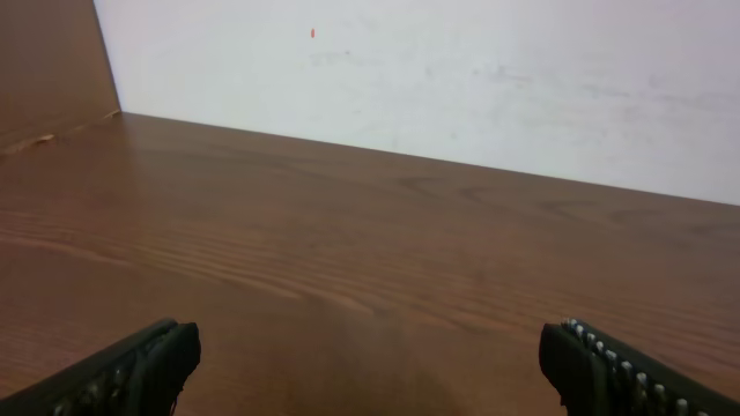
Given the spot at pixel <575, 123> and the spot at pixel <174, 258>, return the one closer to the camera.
spot at pixel <174, 258>
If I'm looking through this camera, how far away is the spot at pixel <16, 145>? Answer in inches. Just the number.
19.9
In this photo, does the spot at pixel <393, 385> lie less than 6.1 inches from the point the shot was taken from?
nope
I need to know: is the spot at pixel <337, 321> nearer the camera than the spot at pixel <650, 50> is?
yep
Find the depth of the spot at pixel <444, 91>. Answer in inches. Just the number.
21.9
